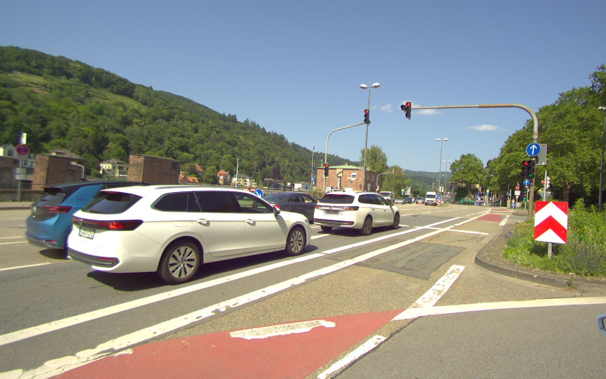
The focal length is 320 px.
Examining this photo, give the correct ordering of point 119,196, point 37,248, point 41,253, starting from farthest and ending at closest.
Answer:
point 37,248 → point 41,253 → point 119,196

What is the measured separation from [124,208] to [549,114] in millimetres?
76359

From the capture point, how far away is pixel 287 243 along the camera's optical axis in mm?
6777

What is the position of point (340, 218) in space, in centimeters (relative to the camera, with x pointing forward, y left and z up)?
(1024, -122, -90)

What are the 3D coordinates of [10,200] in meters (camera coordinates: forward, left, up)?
(17.50, 16.10, -0.58)

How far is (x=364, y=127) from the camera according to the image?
1054 inches

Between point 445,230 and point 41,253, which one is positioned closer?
point 41,253

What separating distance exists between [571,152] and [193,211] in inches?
2816

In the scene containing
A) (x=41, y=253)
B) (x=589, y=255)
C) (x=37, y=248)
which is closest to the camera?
(x=589, y=255)

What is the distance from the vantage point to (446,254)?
7464 millimetres

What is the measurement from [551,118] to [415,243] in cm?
6950

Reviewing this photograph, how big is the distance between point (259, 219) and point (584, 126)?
79.8 metres

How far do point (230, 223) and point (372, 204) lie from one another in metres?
6.99

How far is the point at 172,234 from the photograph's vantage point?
4691 millimetres

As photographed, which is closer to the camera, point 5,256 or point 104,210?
point 104,210

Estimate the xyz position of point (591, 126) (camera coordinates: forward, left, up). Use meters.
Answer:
(56.73, -52.23, 11.04)

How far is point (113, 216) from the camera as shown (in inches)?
167

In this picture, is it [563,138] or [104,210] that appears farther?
[563,138]

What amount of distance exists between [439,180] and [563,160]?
2410cm

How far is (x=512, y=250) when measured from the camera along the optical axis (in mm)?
6916

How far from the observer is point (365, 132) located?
26817mm

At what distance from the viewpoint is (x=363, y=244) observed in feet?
27.9

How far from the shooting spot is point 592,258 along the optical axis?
5535mm
